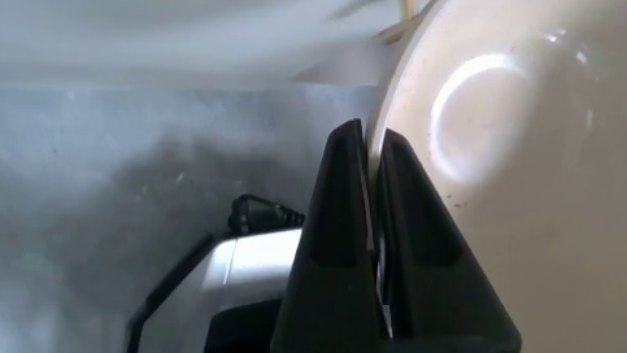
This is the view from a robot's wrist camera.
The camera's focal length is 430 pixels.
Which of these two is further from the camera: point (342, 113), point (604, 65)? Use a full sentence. Between point (342, 113) and point (604, 65), the greater distance from the camera belongs to point (342, 113).
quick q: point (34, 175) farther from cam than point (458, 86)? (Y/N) Y
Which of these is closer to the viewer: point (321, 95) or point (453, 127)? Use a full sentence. Weighing point (321, 95) against point (453, 127) for camera distance, the nearer is point (453, 127).
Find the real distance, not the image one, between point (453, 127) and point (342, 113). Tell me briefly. Straight-line distance, point (453, 127) to point (342, 113): 743 mm.
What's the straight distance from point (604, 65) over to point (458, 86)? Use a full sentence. The 3D distance between point (604, 65) and point (458, 86) comes to 65 mm.
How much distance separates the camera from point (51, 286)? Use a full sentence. The z-distance from the camera to point (51, 286) is 709 mm.
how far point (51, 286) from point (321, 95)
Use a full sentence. Going straight from point (51, 286) to point (321, 95) covers 590 mm.
